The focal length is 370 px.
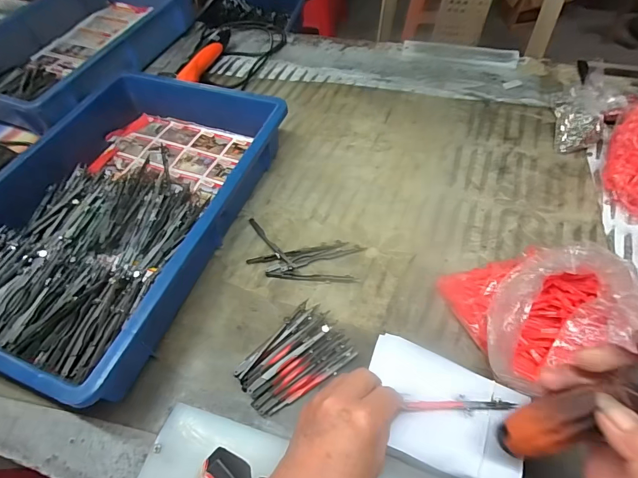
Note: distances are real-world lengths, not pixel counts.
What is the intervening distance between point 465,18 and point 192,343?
960 mm

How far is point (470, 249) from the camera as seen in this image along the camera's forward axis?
45.7 cm

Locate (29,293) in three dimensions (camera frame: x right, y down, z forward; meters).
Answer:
(-0.298, 0.057, 0.366)

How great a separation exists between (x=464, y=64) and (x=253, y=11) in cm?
71.8

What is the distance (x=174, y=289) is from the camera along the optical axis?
0.374 metres

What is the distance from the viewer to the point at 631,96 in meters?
0.565

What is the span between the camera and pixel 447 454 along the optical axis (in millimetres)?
294

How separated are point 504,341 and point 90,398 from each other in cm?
35.6

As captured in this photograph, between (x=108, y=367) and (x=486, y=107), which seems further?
(x=486, y=107)

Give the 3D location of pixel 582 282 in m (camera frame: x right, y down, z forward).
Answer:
(0.260, 0.044, 0.385)

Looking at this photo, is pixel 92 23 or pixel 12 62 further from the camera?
pixel 92 23

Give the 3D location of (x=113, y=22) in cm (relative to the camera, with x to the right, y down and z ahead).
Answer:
(-45.2, -47.3, 81.5)

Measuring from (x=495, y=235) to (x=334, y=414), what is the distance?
0.326m

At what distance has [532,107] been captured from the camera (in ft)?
1.976

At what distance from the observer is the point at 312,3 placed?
1860mm

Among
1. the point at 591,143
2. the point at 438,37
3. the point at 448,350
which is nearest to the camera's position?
the point at 448,350

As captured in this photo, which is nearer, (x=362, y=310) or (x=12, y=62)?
(x=362, y=310)

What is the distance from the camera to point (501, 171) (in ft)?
1.752

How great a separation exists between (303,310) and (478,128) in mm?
392

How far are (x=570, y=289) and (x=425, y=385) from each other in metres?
0.186

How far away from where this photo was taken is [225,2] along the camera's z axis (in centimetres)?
108.3

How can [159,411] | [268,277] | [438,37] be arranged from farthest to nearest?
[438,37] > [268,277] > [159,411]

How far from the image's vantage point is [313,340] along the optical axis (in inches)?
14.82
